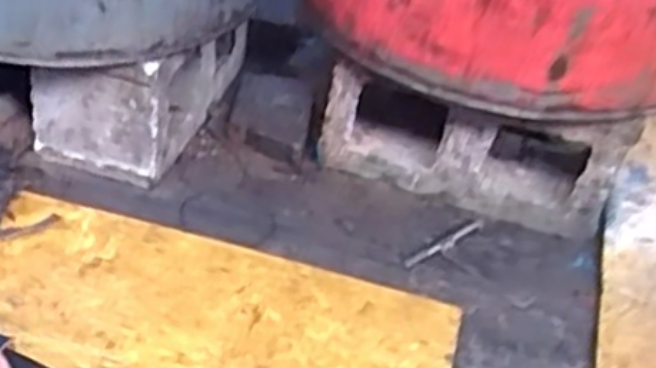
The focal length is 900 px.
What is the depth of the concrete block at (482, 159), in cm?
117.3
